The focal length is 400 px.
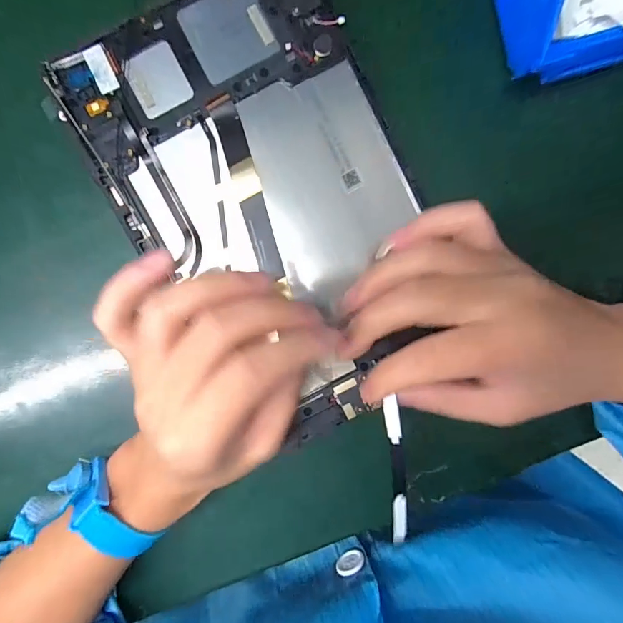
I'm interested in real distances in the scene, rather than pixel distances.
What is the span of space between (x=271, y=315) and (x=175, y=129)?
5.00 inches

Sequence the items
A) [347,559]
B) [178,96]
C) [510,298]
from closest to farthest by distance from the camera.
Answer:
[510,298], [178,96], [347,559]

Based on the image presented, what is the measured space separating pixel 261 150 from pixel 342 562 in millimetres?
260

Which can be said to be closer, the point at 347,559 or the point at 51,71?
the point at 51,71

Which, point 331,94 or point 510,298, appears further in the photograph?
point 331,94

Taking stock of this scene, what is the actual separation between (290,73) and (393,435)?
19.3cm

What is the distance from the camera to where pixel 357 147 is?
21.9 cm

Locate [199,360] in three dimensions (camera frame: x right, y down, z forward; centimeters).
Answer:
(-4.1, 1.9, 14.5)

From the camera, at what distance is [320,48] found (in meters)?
0.218

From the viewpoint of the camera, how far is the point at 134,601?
0.238m

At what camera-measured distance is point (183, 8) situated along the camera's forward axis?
0.216 m

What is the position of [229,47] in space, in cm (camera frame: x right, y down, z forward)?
(-4.3, -13.6, 21.7)

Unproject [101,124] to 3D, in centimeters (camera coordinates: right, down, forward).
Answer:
(-11.0, -9.7, 21.4)

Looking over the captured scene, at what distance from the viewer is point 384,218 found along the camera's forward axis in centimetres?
21.7

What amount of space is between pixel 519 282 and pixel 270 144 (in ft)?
0.472

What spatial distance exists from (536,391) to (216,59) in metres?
0.226

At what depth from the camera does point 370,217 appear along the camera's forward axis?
0.219m

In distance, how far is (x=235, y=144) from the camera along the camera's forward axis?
21.8cm

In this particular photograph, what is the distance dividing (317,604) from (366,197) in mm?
236

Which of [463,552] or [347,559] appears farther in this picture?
[347,559]

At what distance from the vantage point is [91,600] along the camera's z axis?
20.2cm

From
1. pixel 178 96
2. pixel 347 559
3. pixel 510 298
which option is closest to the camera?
pixel 510 298

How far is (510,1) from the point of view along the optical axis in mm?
234
